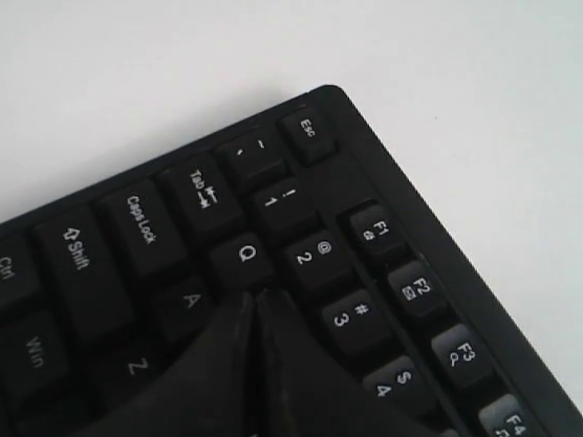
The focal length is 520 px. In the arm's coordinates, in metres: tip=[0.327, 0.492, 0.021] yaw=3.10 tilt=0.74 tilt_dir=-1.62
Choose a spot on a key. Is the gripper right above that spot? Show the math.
Key: pixel (94, 297)
Spot straight below the gripper: (249, 367)
Gap right in the picture ~ -0.042 m
Gap up in the picture ~ 0.015 m
Picture right, in the arm's axes = (cos(yaw), sin(yaw)) = (cos(3.10), sin(3.10)) = (-0.999, 0.042)
Picture up, in the arm's axes = (-sin(yaw), cos(yaw)) = (-0.042, -0.999)
Move = gap right * picture right + gap up * picture up = -0.042 * (-0.999, 0.042) + 0.015 * (-0.042, -0.999) = (0.041, -0.017) m
Goal = tip + move = (0.327, 0.492) + (0.041, -0.017) = (0.368, 0.475) m
Distance to move = sqrt(0.041**2 + (-0.017)**2) = 0.044 m
Lined up (within 0.02 m)? 0.044 >= 0.02, so no
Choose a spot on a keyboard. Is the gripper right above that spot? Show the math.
Keyboard: pixel (62, 309)
Spot straight below the gripper: (249, 367)
Gap right in the picture ~ -0.050 m
Gap up in the picture ~ 0.013 m
Picture right, in the arm's axes = (cos(yaw), sin(yaw)) = (cos(3.10), sin(3.10)) = (-0.999, 0.042)
Picture up, in the arm's axes = (-sin(yaw), cos(yaw)) = (-0.042, -0.999)
Move = gap right * picture right + gap up * picture up = -0.050 * (-0.999, 0.042) + 0.013 * (-0.042, -0.999) = (0.049, -0.015) m
Goal = tip + move = (0.327, 0.492) + (0.049, -0.015) = (0.376, 0.477) m
Distance to move = sqrt(0.049**2 + (-0.015)**2) = 0.051 m
Lined up (within 0.02 m)? 0.051 >= 0.02, so no
